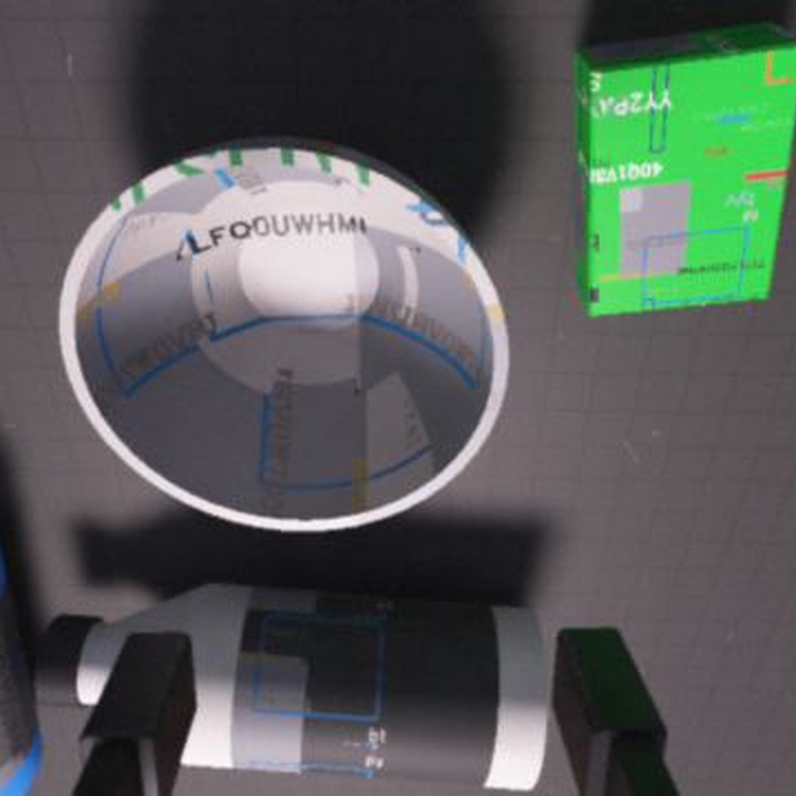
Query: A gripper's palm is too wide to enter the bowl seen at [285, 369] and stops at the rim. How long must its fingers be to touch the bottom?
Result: Approximately 47 mm.
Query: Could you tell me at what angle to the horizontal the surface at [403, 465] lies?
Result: Approximately 77 deg.
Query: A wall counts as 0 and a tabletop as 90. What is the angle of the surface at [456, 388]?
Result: Approximately 22 deg.
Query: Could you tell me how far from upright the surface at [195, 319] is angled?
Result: Approximately 42 deg.
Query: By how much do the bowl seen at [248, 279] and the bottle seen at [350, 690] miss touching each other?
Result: Approximately 63 mm.
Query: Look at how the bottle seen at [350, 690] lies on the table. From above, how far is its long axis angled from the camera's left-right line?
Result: Approximately 5 deg.
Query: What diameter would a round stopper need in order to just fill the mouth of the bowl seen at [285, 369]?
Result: Approximately 92 mm.
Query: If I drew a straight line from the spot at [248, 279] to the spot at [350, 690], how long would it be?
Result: Approximately 128 mm.
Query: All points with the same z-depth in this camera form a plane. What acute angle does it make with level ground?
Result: Approximately 35 deg.
